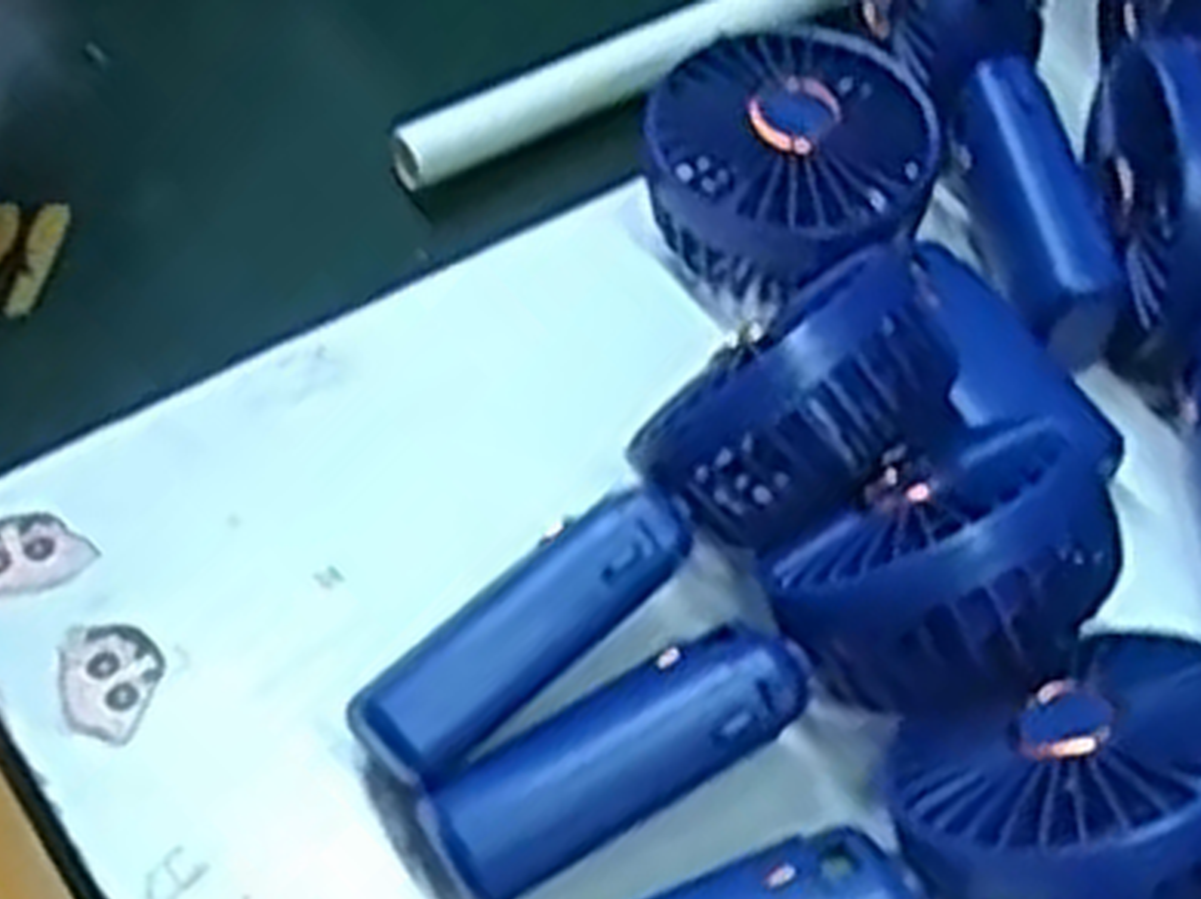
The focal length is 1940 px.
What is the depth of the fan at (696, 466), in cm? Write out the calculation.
Endpoints: (355, 732), (932, 314)
Real size: about 17.8 cm
Size in the image = sqrt((932 - 355)^2 + (732 - 314)^2) = 712 px
Distance = focal length * real size / size in the image = 1940 * 17.8 / 712 = 48.5 cm
